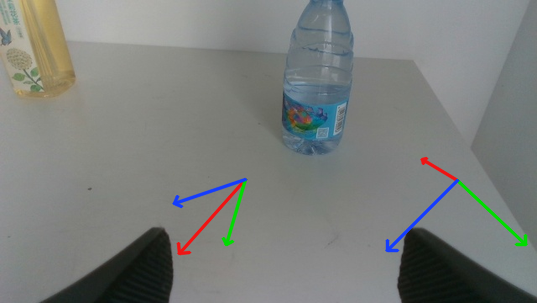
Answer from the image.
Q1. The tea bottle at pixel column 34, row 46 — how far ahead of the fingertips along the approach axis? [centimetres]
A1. around 34.0 centimetres

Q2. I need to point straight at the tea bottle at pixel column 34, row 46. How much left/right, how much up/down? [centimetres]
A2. 27.0 centimetres to the left, 3.2 centimetres up

